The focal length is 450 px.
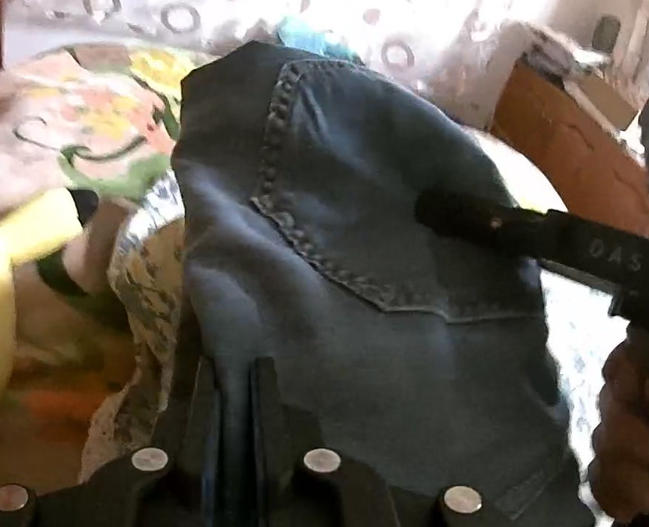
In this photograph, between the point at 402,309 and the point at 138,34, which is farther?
the point at 138,34

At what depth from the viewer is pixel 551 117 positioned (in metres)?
1.80

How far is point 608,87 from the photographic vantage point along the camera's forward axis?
1534mm

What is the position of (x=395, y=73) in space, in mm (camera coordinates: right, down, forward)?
(336, -823, 1883)

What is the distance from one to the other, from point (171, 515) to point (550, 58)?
2.31 m

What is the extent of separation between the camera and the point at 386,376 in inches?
5.68

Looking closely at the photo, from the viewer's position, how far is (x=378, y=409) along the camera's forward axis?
5.37 inches

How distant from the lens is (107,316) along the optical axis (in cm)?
42.2

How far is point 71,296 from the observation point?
41.2 centimetres

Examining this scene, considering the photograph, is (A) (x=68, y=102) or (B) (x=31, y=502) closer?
(B) (x=31, y=502)

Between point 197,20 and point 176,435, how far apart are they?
6.010 ft

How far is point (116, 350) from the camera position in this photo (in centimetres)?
40.3

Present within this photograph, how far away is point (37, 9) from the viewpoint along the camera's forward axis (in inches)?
52.25

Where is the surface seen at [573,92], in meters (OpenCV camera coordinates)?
(1.120, -0.722, 1.684)

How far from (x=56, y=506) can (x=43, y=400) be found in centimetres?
34.1

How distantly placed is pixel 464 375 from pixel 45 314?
0.39 m

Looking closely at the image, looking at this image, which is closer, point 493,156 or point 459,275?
point 459,275
